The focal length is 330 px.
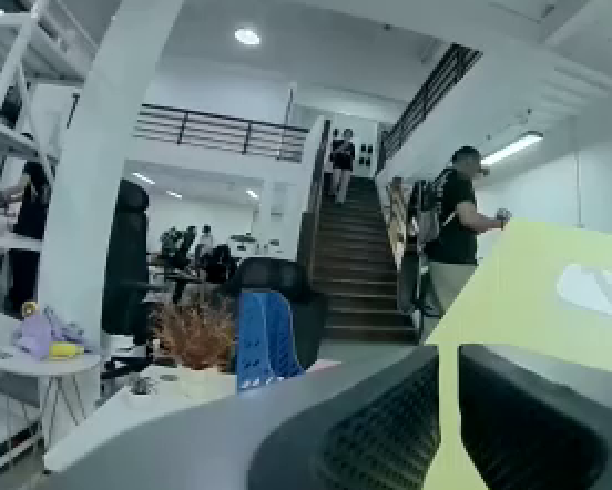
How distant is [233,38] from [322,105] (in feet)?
7.723

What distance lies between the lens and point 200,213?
24.202 feet

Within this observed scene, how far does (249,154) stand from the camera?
22.047 feet

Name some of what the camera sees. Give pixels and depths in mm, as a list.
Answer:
- folder (584, 298): 241 mm

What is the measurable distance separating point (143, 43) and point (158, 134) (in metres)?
5.638

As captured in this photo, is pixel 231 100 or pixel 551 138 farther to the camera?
pixel 231 100

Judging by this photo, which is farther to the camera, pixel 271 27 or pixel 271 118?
pixel 271 118

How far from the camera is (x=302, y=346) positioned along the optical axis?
60.47 inches

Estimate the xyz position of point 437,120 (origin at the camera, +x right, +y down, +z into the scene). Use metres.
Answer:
(1.473, -1.451, 3.512)

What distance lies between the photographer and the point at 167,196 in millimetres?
7372

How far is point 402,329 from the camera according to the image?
3574 mm

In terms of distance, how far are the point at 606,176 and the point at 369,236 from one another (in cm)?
330.1

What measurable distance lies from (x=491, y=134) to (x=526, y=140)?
31.77 inches

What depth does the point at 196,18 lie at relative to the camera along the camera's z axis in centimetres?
566.3

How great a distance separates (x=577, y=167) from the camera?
2.424 m

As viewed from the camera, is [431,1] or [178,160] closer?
[431,1]

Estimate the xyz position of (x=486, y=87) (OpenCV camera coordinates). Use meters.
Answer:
(1.513, -1.388, 2.415)

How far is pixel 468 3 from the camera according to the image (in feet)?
5.011
